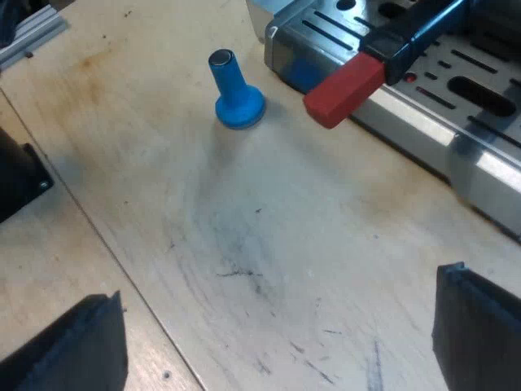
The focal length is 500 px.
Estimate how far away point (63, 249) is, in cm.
46.5
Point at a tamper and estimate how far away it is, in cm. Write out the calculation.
Pixel: (236, 90)
Opposite edges: (208, 60), (253, 124)
Span in pixels = √((253 - 208)² + (124 - 60)²) = 78 px
Physical span ≈ 7.5 cm
Distance = focal length × physical span / span in pixels = 500 × 7.5 / 78 = 48.1 cm
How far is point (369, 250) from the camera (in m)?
0.39
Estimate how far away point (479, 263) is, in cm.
36.6
